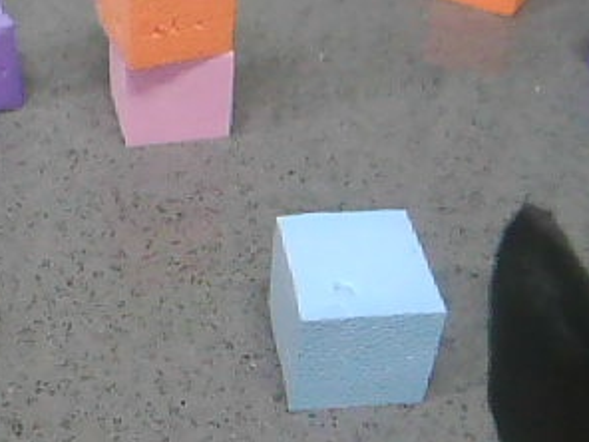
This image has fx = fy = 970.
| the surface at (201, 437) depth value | 0.420 m |
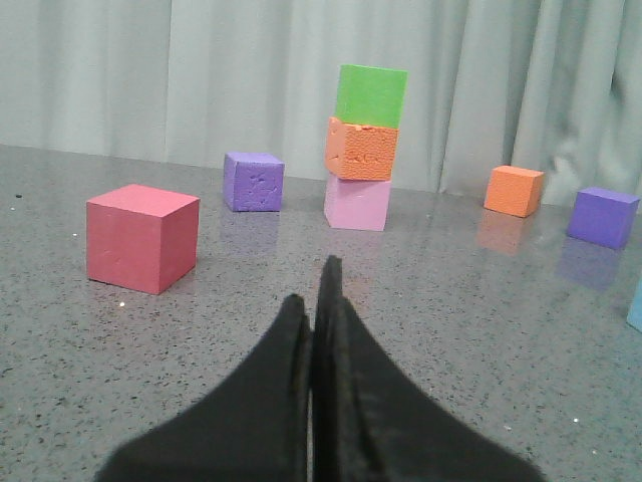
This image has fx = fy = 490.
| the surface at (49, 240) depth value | 0.436 m |
